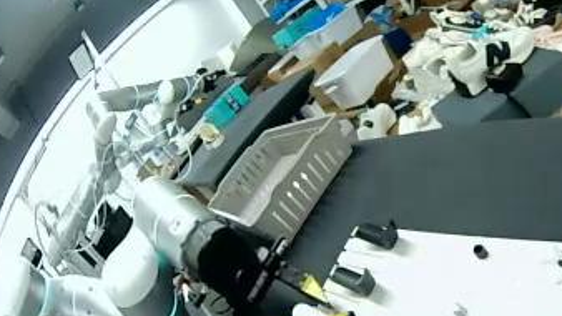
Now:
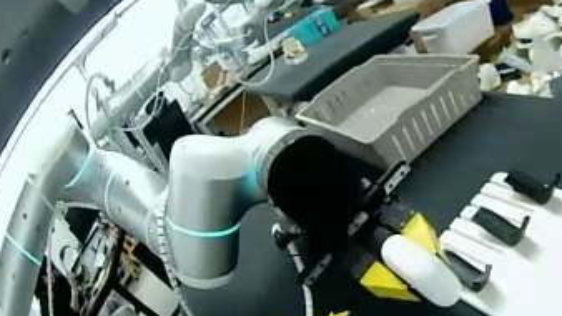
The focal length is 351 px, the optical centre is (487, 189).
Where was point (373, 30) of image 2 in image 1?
[275, 98]
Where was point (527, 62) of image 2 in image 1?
[415, 92]
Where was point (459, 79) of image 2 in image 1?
[323, 140]
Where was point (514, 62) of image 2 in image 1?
[406, 95]
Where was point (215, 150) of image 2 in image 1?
[130, 266]
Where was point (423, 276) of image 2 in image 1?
out of view
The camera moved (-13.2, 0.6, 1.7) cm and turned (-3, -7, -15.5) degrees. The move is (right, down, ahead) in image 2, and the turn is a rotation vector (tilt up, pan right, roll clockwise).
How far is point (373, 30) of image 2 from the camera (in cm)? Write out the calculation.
In image 1: (275, 98)
Lens distortion: too large to triangulate
Depth ≈ 140.7 cm
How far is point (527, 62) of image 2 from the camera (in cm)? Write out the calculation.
In image 1: (415, 92)
Lens distortion: too large to triangulate
Depth ≈ 109.8 cm
